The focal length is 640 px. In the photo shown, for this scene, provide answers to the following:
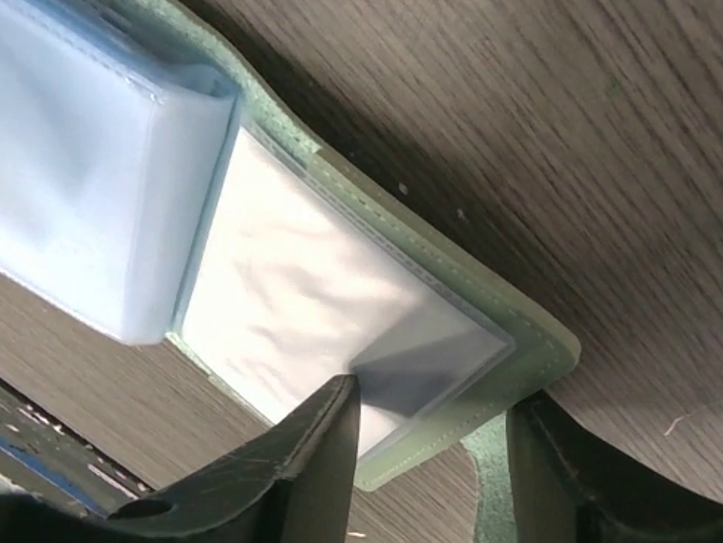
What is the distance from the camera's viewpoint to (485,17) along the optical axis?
9.3cm

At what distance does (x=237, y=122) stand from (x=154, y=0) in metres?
0.02

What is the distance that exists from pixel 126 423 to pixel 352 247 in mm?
171

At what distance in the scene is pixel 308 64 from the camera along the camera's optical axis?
113 mm

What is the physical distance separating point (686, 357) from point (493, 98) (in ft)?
0.20

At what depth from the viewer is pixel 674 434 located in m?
0.13

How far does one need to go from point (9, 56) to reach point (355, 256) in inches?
2.76

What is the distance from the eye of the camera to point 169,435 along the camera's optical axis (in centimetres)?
24.6

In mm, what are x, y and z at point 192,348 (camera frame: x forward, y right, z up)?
(178, -45, -21)

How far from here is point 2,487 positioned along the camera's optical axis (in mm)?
385

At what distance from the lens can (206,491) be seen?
0.268 feet

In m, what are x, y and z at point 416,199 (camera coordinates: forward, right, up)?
(0.121, 0.011, 0.013)

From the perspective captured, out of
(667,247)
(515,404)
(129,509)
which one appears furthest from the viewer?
(515,404)

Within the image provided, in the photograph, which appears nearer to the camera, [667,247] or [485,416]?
[667,247]

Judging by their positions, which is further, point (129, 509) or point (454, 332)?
point (454, 332)

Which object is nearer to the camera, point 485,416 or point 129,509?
point 129,509

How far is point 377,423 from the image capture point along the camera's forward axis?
0.519 ft

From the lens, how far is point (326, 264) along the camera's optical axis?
131 mm

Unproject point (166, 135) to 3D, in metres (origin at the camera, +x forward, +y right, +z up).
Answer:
(0.120, -0.034, 0.024)

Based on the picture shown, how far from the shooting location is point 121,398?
241mm

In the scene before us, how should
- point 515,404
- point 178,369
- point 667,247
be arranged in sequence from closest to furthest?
point 667,247
point 515,404
point 178,369

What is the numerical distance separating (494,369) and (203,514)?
71 mm

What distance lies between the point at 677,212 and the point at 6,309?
216 millimetres
